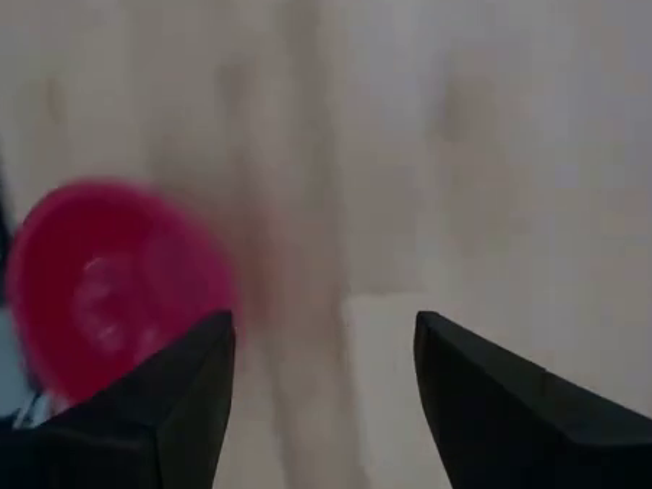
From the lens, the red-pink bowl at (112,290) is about 25.4 centimetres away.
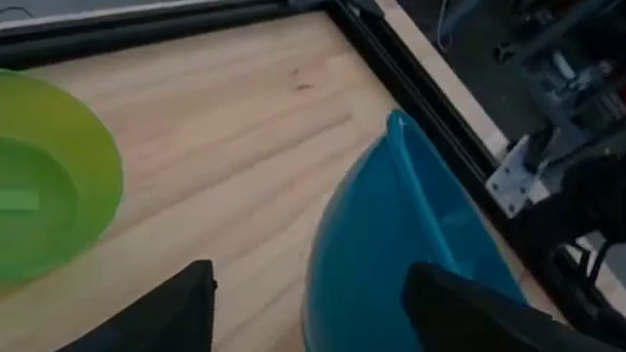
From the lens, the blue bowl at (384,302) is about 12.4 centimetres away.
